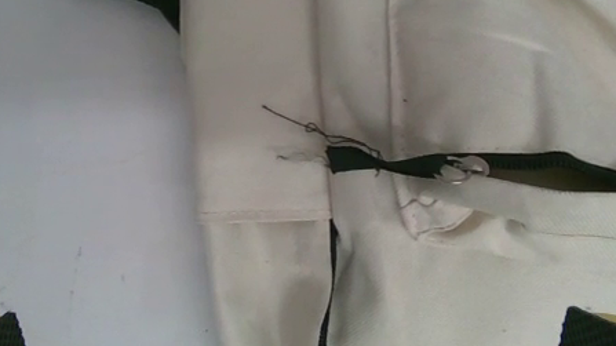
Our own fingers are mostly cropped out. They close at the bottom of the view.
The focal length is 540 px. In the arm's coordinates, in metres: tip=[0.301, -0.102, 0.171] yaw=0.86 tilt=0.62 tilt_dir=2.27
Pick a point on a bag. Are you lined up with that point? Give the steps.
Bag: at (455, 10)
Going straight down, the gripper lands at: (253, 280)
Error right in the picture ~ 0.076 m
Error up in the picture ~ 0.101 m
Picture right, in the arm's axes = (cos(yaw), sin(yaw)) = (cos(0.86), sin(0.86)) = (0.652, 0.758)
Picture up, in the arm's axes = (-sin(yaw), cos(yaw)) = (-0.758, 0.652)
Move = error right * picture right + error up * picture up = 0.076 * (0.652, 0.758) + 0.101 * (-0.758, 0.652) = (-0.027, 0.123) m
New position = tip + move = (0.301, -0.102) + (-0.027, 0.123) = (0.274, 0.021) m
Length of the move = sqrt((-0.027)**2 + 0.123**2) = 0.126 m
Lined up (within 0.02 m)? 0.126 >= 0.02, so no
